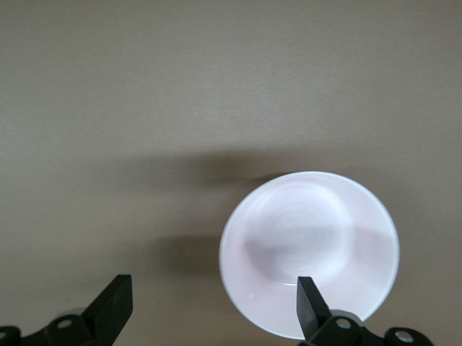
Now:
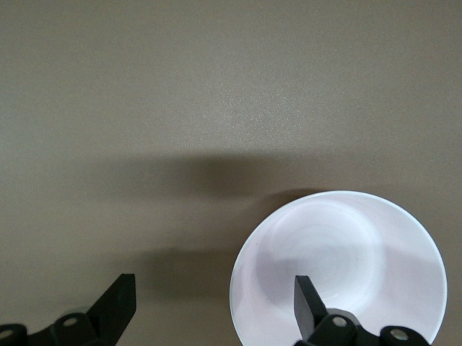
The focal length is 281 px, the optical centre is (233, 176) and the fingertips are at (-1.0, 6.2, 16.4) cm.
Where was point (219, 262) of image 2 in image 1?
[212, 242]
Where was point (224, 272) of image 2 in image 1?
[216, 249]
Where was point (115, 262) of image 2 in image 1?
[118, 248]
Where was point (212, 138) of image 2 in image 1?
[203, 132]
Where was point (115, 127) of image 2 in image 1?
[118, 126]
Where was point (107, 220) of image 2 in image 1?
[112, 212]
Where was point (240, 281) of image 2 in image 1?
[231, 255]
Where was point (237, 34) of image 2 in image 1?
[221, 41]
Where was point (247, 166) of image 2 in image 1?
[234, 156]
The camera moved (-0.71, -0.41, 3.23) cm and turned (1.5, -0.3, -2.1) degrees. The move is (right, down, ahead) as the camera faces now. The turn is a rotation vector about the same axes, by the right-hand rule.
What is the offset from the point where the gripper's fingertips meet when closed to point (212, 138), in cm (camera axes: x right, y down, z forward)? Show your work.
Same point in image 1: (203, 132)
Lens distortion: small
With the camera's turn undone = (203, 132) rotated by (-1.5, 0.3, 2.1) degrees = (206, 138)
Shift in x = 206 - 212 = -6 px, too small to triangulate
Depth ≈ 19.4 cm
Right of the camera = (x - centre x) · depth / focal length = (212 - 233) · 19.4 / 281 = -1.4 cm
Down from the camera = (y - centre y) · depth / focal length = (138 - 176) · 19.4 / 281 = -2.6 cm
Offset = (right, down, depth) - fingertips = (-1.4, -2.6, 19.4) - (-1.0, 6.2, 16.4) = (-0.4, -8.8, 3.0) cm
Between the fingers? no
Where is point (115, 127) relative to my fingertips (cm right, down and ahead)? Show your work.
Same point in image 1: (118, 126)
Lens distortion: small
With the camera's turn undone = (118, 126) rotated by (-1.5, 0.3, 2.1) degrees = (122, 130)
Shift in x = 122 - 115 = 7 px, too small to triangulate
Depth ≈ 19.4 cm
Right of the camera = (x - centre x) · depth / focal length = (115 - 233) · 19.4 / 281 = -8.1 cm
Down from the camera = (y - centre y) · depth / focal length = (127 - 176) · 19.4 / 281 = -3.4 cm
Offset = (right, down, depth) - fingertips = (-8.1, -3.4, 19.4) - (-1.0, 6.2, 16.4) = (-7.1, -9.6, 3.0) cm
Between the fingers? no
